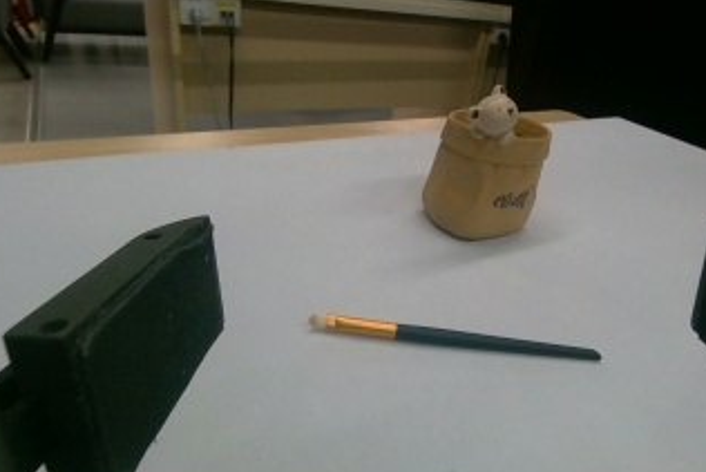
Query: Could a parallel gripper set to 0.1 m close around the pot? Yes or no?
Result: Yes
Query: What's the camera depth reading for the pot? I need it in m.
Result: 0.322 m
